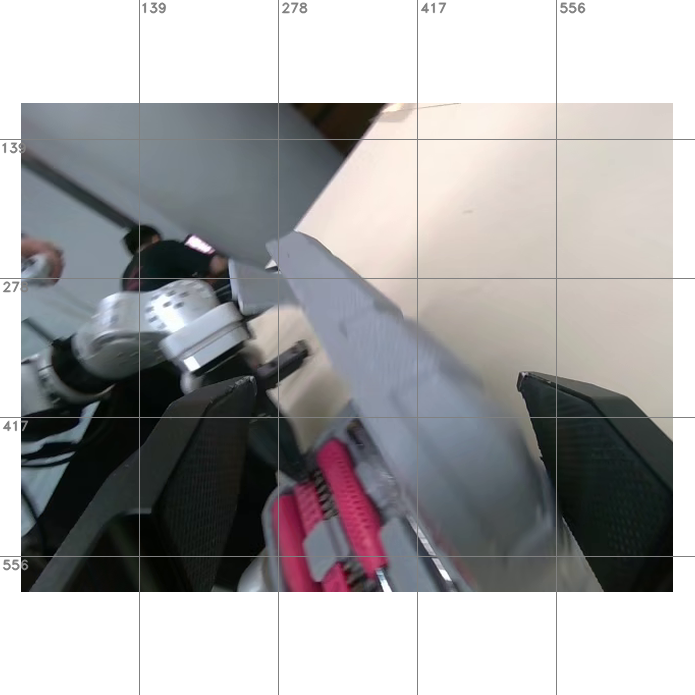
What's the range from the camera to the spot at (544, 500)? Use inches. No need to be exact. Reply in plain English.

Roughly 3 in.

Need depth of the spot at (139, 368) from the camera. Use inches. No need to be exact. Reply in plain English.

14 in.

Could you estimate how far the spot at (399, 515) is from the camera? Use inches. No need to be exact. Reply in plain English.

I'd say 8 in.

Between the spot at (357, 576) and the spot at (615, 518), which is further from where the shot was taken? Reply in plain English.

The spot at (357, 576) is the more distant one.

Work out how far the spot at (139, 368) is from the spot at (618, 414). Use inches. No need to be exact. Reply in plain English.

15 in or so.

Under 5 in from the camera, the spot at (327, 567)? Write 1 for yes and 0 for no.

0

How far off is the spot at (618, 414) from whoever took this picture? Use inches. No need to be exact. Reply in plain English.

Looks like 3 in.

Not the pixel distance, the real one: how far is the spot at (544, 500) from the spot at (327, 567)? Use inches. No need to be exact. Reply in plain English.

Looks like 7 in.

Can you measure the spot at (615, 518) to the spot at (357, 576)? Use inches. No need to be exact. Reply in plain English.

That's roughly 7 in.

